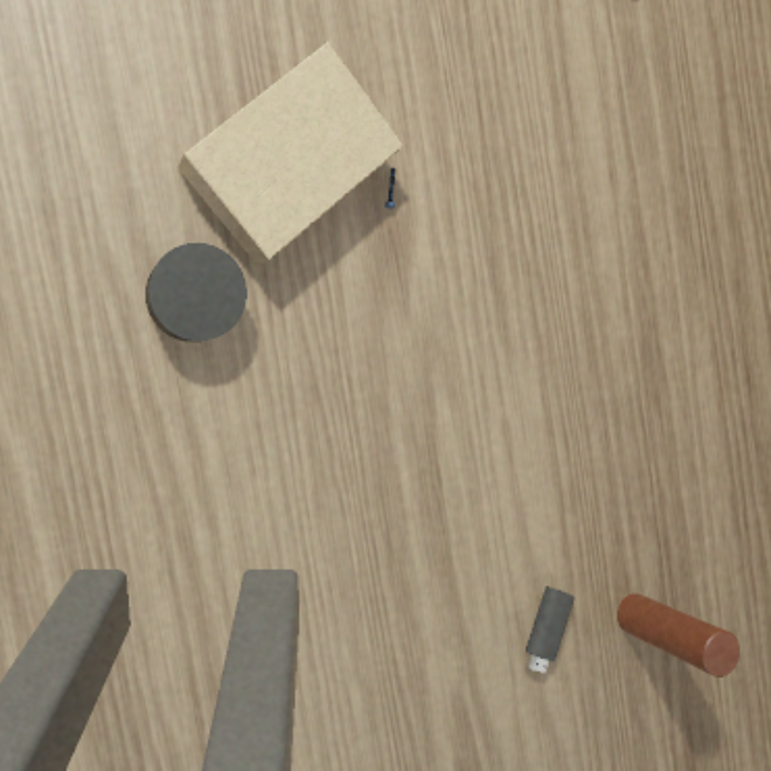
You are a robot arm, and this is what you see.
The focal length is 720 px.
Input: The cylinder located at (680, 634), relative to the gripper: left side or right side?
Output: right
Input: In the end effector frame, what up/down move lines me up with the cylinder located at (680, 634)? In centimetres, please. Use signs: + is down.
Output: 17.3
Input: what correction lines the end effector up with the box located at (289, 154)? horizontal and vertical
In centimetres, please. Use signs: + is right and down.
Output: 0.8, -9.2
